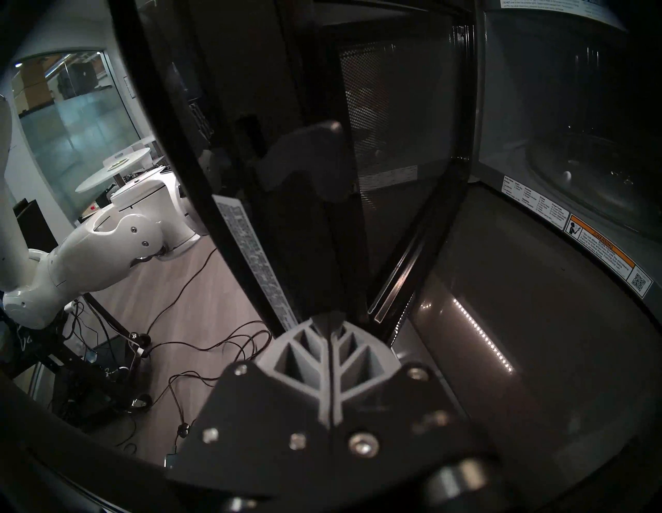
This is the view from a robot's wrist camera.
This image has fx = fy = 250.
**which of the spot at (266, 227) and the spot at (507, 108) does the camera see from farther away**
the spot at (507, 108)

**Which one is closer to the lens, the spot at (526, 304) or the spot at (231, 246), in this image?**
the spot at (231, 246)

**How far is the spot at (420, 389) from where the picture was taken?**
about 0.067 m

**Estimate the real-world distance between the spot at (526, 304) and the spot at (122, 106).**
about 5.427 m

